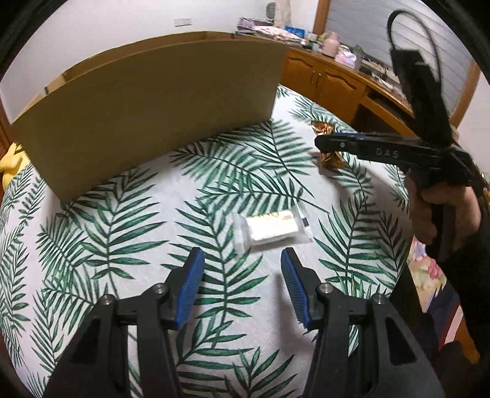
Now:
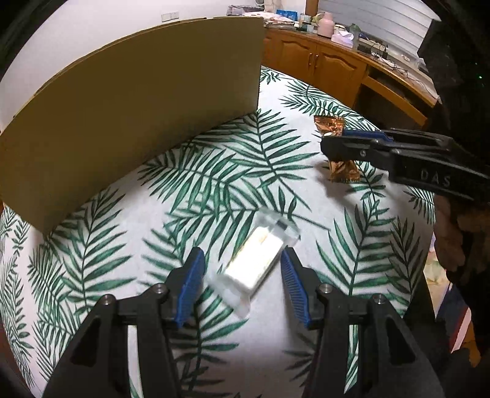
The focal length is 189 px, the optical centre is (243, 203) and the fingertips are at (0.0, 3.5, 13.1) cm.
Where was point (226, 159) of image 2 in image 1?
[248, 154]
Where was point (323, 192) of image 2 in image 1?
[324, 186]
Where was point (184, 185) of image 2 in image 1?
[214, 169]
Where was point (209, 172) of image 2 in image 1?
[234, 162]
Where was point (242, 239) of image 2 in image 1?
[262, 213]
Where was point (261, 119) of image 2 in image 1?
[274, 126]
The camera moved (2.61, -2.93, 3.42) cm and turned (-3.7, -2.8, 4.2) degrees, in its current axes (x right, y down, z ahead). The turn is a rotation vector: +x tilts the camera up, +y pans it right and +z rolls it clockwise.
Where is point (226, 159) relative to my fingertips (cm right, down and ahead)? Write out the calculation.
In image 1: (248, 154)
Lens distortion: small
Without the rotation = (248, 154) rotated by (3.7, 2.8, -4.2) degrees = (253, 140)
Disparity in x = 253 − 226 = 27 px
Pixels from centre = 253 − 243 = 10 px
Depth = (focal length × move right − pixels from centre × move ahead) ÷ disparity = (189 × 2.61 − 10 × 3.42) ÷ 27 = (493.29 − 34.2) ÷ 27 = 459.09 ÷ 27 = 17.0 cm
Right of the camera = (x − centre x) × depth ÷ focal length = (226 − 243) × 17.0 ÷ 189 = -1.5 cm
Down from the camera = (y − centre y) × depth ÷ focal length = (159 − 203) × 17.0 ÷ 189 = -4.0 cm
Offset = (right, down, depth) − fingertips = (-1.5, -4.0, 17.0) − (0.0, 3.5, 13.1) = (-1.5, -7.5, 3.9) cm
If I closed now, would that point be between the fingertips? no
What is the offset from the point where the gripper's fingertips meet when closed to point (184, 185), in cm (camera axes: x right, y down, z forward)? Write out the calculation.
In image 1: (214, 169)
Lens distortion: small
Without the rotation = (214, 169) rotated by (3.7, 2.8, -4.2) degrees = (220, 158)
Disparity in x = 220 − 184 = 36 px
Pixels from centre = 220 − 243 = -23 px
Depth = (focal length × move right − pixels from centre × move ahead) ÷ disparity = (189 × 2.61 − (-23) × 3.42) ÷ 36 = (493.29 − (-78.66)) ÷ 36 = 571.95 ÷ 36 = 15.9 cm
Right of the camera ≈ -5.1 cm
Down from the camera ≈ -1.6 cm
Offset = (right, down, depth) − fingertips = (-5.1, -1.6, 15.9) − (0.0, 3.5, 13.1) = (-5.1, -5.1, 2.8) cm
If I closed now, would that point be between the fingertips? no
